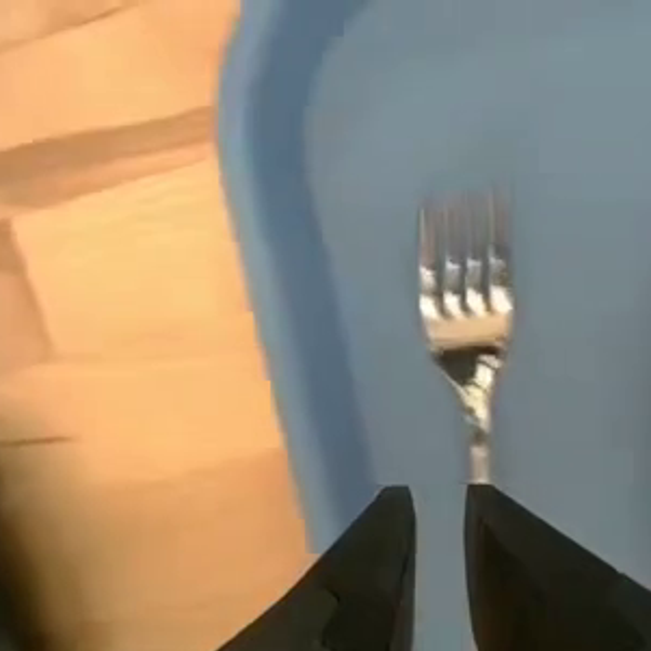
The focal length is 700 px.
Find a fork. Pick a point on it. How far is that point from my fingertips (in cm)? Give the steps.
Where the fingertips would meet: pixel (427, 520), depth ≈ 11.0 cm
Fork: pixel (466, 223), depth ≈ 21.7 cm
Ahead = object depth - fingertip depth = 21.7 - 11.0 = 10.7 cm
Right of the fingertips ≈ 2.2 cm
Down from the fingertips ≈ -7.3 cm
Distance = √(ahead² + right² + down²) = √(10.7² + 2.2² + (-7.3)²) = 13.1 cm
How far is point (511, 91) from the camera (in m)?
0.21
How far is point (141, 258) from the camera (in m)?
0.23
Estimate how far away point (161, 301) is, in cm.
23.0
